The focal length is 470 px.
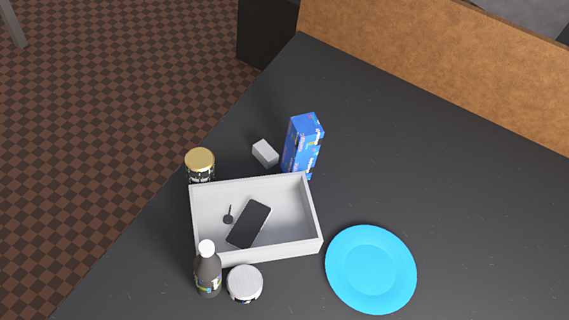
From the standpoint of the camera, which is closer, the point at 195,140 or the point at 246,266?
the point at 246,266

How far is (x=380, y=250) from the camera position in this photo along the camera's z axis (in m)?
1.209

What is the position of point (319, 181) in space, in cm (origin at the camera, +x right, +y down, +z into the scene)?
(9.7, 6.1, 130.8)

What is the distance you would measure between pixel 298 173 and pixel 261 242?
20.3 centimetres

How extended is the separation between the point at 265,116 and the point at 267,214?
1.105ft

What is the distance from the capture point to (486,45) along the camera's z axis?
133.4 centimetres

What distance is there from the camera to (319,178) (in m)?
1.315

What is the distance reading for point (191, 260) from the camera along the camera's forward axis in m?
1.141

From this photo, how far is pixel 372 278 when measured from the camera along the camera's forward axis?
1164 millimetres

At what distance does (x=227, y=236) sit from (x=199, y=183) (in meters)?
0.155

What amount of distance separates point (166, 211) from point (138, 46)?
5.883 feet

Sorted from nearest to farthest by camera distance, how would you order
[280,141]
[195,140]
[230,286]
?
[230,286]
[280,141]
[195,140]

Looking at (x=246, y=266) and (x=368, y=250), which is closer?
(x=246, y=266)

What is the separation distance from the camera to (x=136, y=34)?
276.9 cm

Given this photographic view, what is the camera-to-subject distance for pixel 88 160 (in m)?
2.260

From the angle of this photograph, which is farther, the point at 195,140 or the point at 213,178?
the point at 195,140

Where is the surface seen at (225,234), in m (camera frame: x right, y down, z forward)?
(-0.148, 0.188, 1.185)

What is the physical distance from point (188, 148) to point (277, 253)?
4.424 feet

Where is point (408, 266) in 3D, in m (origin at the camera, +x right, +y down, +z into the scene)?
(0.312, 0.268, 1.184)

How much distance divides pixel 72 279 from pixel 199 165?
44.52 inches

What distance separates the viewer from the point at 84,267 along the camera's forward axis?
6.476 ft

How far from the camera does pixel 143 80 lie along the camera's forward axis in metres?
2.578

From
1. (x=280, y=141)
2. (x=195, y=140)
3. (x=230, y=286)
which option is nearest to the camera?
(x=230, y=286)
